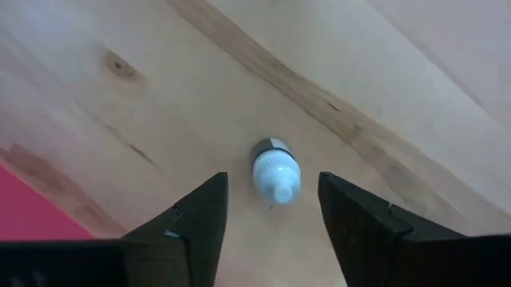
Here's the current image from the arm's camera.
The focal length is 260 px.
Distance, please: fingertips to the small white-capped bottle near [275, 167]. 0.025 m.
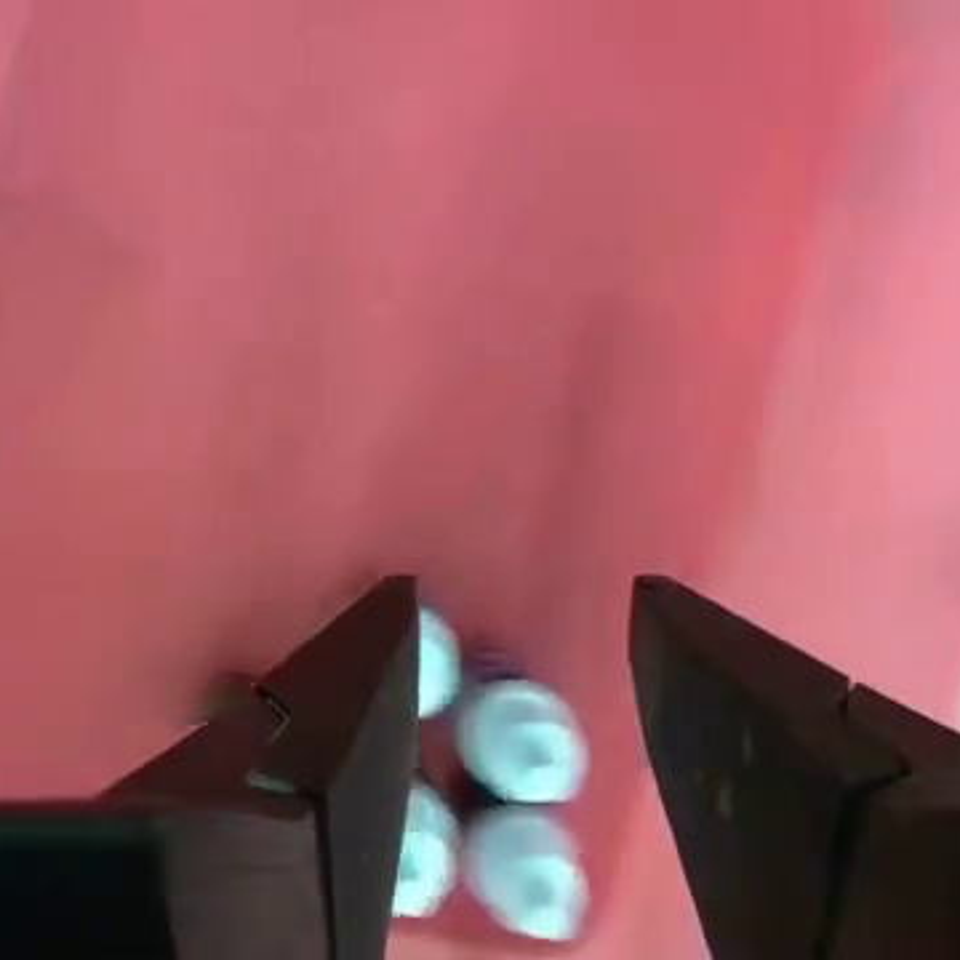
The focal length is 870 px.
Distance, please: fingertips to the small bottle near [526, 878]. 0.060 m.
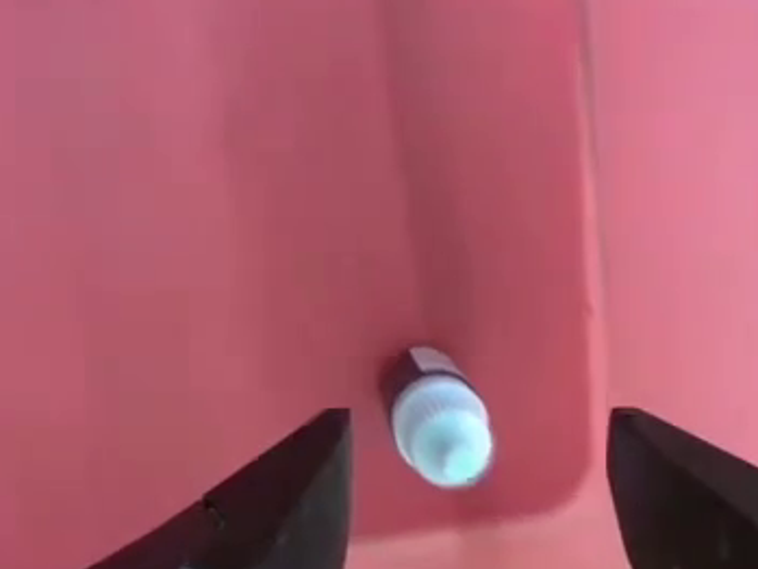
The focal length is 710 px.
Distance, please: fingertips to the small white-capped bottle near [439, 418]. 0.017 m.
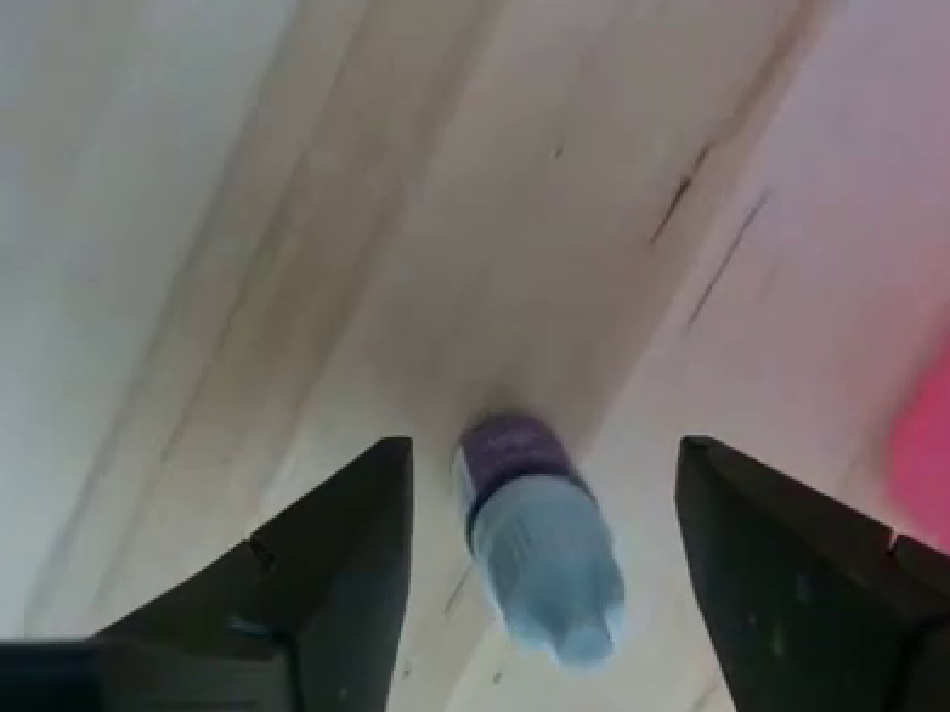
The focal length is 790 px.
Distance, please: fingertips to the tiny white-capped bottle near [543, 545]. 0.015 m.
